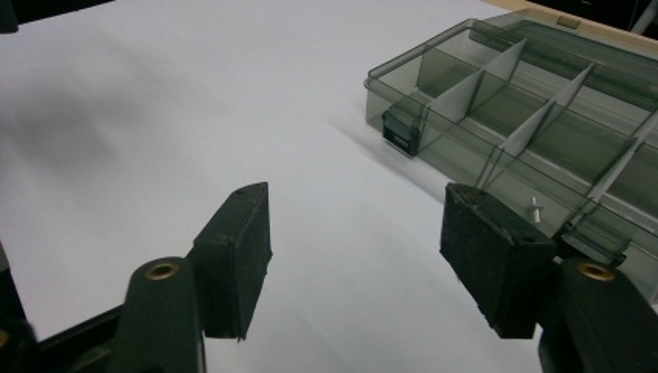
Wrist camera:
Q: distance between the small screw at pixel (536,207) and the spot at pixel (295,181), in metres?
0.139 metres
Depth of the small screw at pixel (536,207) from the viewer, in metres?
0.179 metres
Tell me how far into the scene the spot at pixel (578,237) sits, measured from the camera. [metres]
0.161 metres
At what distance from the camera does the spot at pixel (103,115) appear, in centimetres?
26.2 centimetres
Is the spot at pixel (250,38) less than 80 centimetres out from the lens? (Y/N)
Y
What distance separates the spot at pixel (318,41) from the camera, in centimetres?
33.9 centimetres
